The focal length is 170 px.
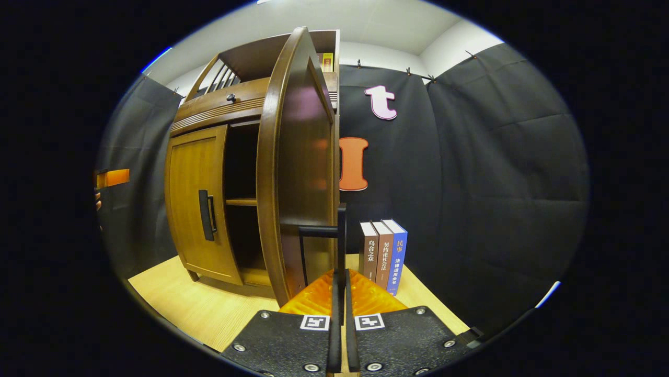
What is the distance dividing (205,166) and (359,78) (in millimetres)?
1138

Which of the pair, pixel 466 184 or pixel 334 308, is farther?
pixel 466 184

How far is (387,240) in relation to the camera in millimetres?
437

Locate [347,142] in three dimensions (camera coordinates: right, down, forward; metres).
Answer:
(0.063, -0.311, 0.882)

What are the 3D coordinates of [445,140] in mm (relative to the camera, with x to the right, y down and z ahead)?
(695, -376, 858)

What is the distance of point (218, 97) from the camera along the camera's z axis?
0.335 m

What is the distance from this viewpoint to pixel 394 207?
908mm

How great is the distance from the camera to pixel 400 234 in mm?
432

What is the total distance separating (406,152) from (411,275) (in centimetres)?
74.8

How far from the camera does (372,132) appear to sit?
90.6cm

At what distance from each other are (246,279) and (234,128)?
522mm

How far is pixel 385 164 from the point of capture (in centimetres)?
90.7

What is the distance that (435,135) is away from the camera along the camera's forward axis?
35.51 inches

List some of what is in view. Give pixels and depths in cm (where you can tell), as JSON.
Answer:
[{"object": "black cloth wall", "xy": [470, 184], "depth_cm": 67.7}, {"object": "desk", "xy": [209, 309]}]

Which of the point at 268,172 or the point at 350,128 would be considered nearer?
the point at 268,172

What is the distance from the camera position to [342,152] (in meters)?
0.885

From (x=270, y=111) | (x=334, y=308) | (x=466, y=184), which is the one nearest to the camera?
(x=334, y=308)

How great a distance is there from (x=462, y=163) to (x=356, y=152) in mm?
626
